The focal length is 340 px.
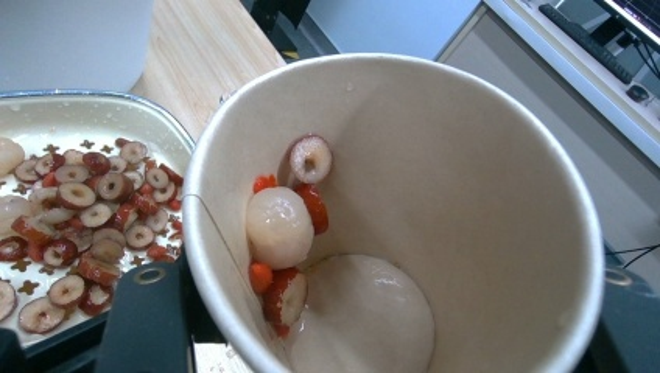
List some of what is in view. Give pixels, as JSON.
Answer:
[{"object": "cup", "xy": [436, 187]}]

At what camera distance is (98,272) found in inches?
6.52

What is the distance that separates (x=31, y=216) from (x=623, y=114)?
139.5 centimetres

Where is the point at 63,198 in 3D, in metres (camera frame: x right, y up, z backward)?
(-0.136, -0.006, -0.171)

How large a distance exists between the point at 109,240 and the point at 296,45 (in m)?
1.783

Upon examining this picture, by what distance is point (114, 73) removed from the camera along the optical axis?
327 mm

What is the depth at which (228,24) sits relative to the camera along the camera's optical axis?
1.792ft

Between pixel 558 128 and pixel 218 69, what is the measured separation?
1.213 meters

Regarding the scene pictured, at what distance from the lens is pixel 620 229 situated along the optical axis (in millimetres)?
1152

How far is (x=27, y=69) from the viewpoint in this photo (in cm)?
25.4

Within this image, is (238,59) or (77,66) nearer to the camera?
(77,66)

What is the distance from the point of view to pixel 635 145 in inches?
41.68

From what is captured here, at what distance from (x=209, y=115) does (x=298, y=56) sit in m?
1.434

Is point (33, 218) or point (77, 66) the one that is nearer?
point (33, 218)

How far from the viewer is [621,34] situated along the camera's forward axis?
4.837 feet

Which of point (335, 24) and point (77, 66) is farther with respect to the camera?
point (335, 24)

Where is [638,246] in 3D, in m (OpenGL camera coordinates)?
(1.045, -0.199, -1.128)

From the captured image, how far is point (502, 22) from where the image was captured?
4.034 feet
